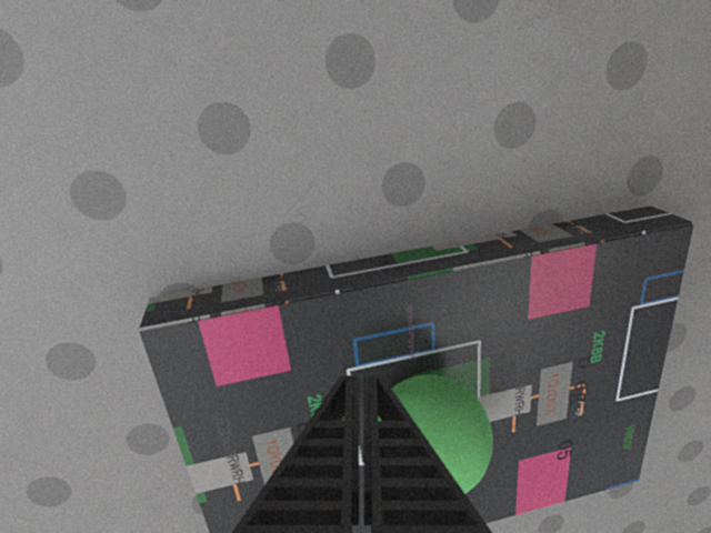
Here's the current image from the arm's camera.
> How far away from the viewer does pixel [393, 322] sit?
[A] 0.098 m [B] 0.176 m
[B]
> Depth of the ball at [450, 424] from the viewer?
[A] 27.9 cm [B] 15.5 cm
[B]
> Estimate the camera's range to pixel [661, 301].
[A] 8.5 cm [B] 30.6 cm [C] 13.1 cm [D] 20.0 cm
[D]
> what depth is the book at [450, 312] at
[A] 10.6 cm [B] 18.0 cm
[B]
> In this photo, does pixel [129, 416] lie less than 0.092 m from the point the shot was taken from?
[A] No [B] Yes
[A]
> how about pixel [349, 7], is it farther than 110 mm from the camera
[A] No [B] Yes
[B]
